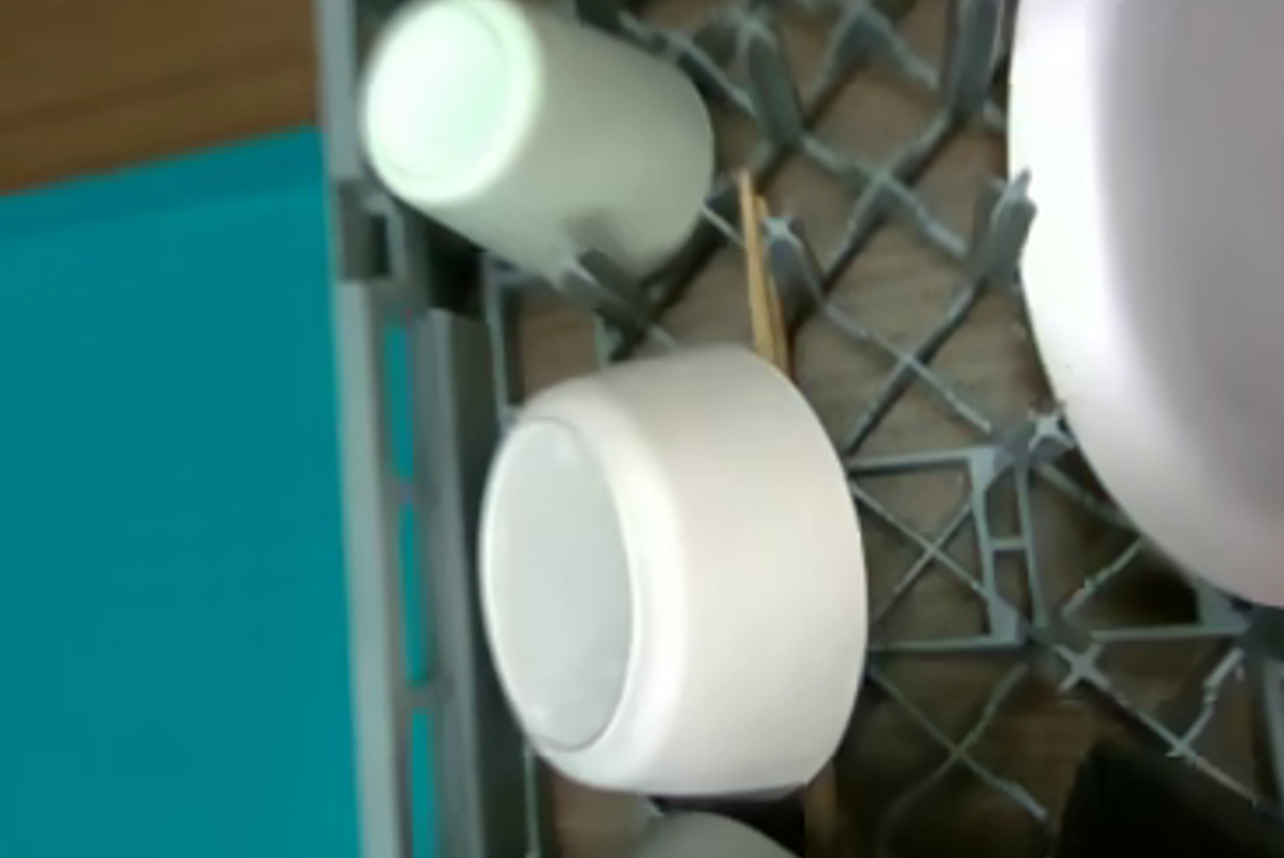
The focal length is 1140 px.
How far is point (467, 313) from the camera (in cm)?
36.3
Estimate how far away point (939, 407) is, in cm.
33.1
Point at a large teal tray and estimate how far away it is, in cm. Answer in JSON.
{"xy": [75, 520], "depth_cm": 43.6}
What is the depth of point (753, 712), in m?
0.25
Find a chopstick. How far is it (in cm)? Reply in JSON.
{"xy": [760, 274], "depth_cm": 33.2}
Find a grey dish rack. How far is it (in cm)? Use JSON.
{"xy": [369, 313], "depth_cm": 29.9}
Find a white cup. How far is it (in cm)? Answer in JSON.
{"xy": [526, 113], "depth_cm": 28.0}
